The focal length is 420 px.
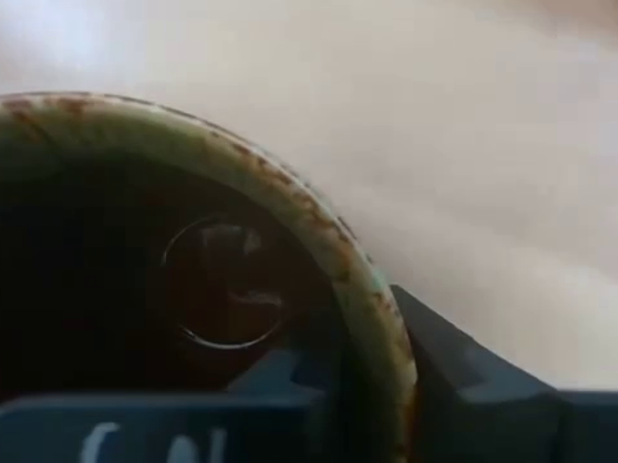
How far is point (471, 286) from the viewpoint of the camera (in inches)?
7.48

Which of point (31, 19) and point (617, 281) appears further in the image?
point (31, 19)

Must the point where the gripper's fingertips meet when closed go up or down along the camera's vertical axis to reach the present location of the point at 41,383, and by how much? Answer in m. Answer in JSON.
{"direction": "down", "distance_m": 0.028}

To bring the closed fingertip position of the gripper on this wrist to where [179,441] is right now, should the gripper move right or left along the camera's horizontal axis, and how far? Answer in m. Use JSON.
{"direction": "left", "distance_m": 0.027}

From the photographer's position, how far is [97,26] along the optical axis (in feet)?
0.85

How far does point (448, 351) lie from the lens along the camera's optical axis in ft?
0.22

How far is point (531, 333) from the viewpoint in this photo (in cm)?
18.2

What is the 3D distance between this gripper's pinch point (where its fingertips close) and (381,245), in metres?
0.10

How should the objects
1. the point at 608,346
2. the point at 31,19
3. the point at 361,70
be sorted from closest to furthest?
the point at 608,346 → the point at 361,70 → the point at 31,19

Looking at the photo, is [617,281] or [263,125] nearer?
[617,281]

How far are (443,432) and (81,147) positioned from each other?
8.9 centimetres

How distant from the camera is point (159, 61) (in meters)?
0.24

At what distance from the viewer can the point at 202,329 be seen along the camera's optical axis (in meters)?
0.16

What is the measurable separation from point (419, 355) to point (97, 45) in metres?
0.27

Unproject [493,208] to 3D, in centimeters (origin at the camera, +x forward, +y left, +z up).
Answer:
(18.9, -8.6, 1.0)

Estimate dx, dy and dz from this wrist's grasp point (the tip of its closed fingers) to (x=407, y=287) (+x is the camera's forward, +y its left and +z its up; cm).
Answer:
(9.0, -3.2, -0.9)

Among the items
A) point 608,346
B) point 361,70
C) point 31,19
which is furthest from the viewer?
point 31,19

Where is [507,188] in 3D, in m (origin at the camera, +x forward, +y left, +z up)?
(0.187, -0.092, 0.020)

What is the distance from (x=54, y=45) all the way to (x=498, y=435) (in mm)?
318

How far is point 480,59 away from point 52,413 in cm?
21.2

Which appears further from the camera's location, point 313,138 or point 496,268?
point 313,138

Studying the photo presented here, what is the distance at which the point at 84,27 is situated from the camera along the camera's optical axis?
10.28 inches

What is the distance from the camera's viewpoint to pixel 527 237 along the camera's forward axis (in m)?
0.18

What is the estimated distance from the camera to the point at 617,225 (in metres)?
0.17

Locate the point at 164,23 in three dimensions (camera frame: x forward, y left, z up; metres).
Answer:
(0.245, 0.084, 0.121)

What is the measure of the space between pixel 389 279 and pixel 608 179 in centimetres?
10.7

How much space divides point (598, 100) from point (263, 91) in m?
0.16
